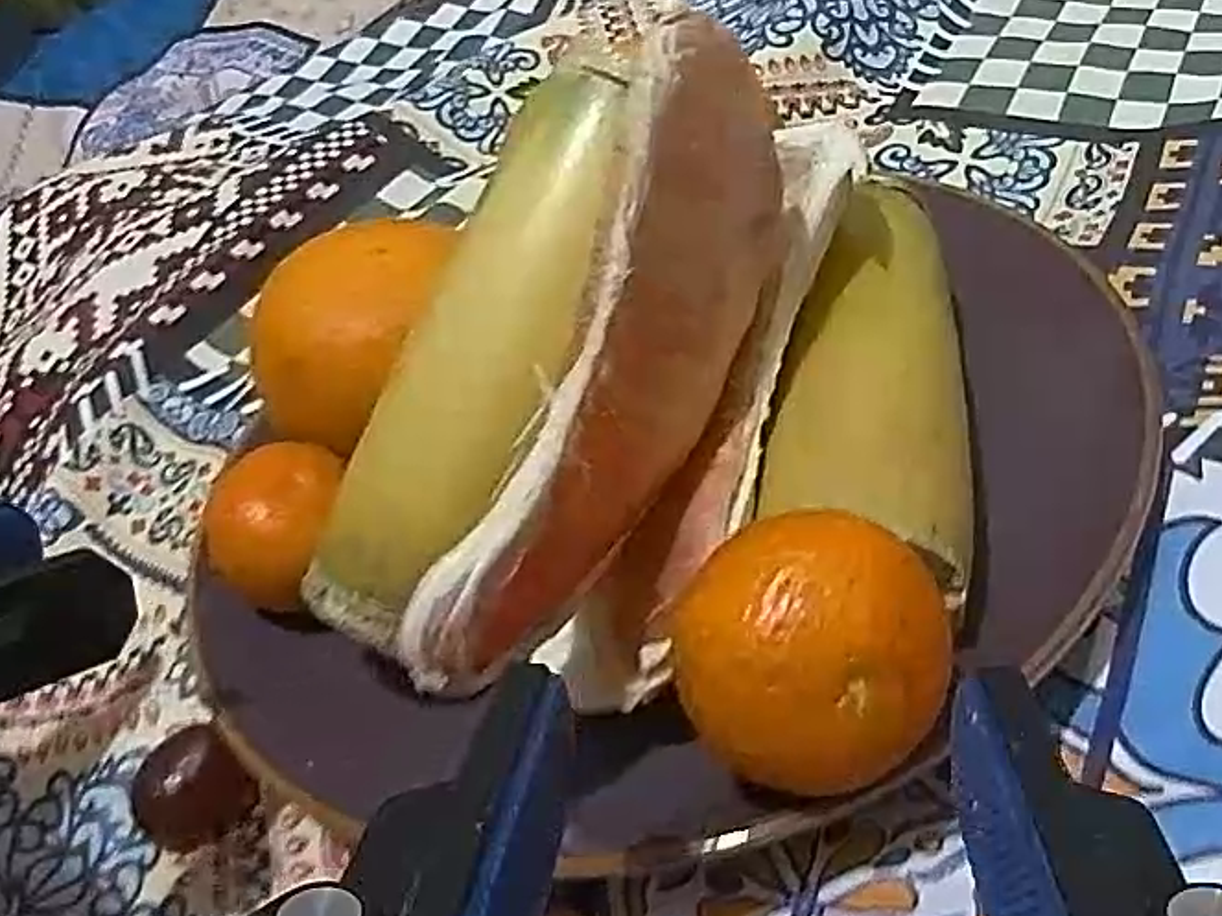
(1) Taking the big orange at (x=810, y=638) as the fixed target, in which direction, right or left, must the dark brown plate at (x=1066, y=422) travel within the frame?
a: left b: right
Solution: a
(2) From this view, does the big orange at (x=810, y=638) appear narrower than 2 centimeters?
a: Yes b: No
Solution: b
(3) For moving the dark brown plate at (x=1066, y=422) to the big orange at (x=810, y=638), state the direction in the image: up or down.
a: up b: down
Solution: b
